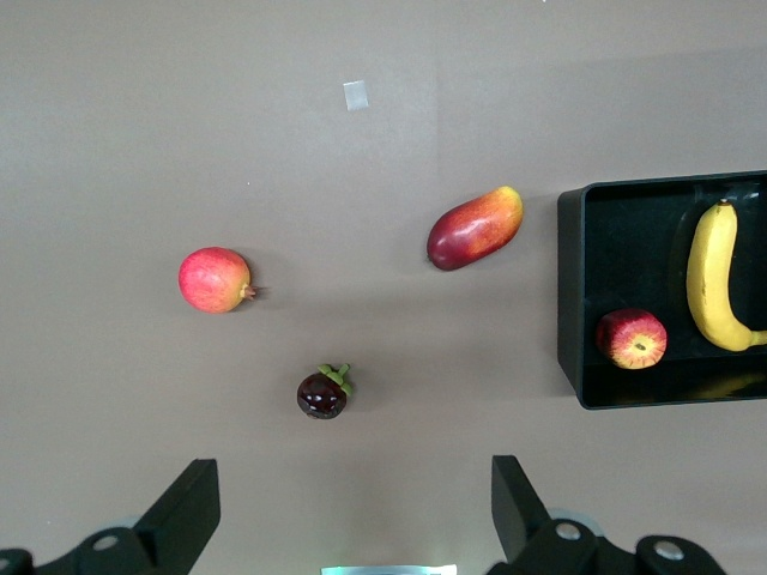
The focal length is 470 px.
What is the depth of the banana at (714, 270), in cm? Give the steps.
Physical size: about 16.7 cm
Edges: (701, 217), (735, 351)
Apparent size = sqrt((735 - 701)^2 + (351 - 217)^2) = 138 px
Depth = focal length * physical size / apparent size = 470 * 16.7 / 138 = 56.9 cm
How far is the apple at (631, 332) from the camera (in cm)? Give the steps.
Physical size: about 7.0 cm
Edges: (631, 308), (631, 369)
Apparent size = 369 - 308 = 61 px
Depth = focal length * physical size / apparent size = 470 * 7.0 / 61 = 53.9 cm
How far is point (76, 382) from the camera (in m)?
0.61
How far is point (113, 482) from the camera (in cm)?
64.8
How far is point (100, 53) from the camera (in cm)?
52.3
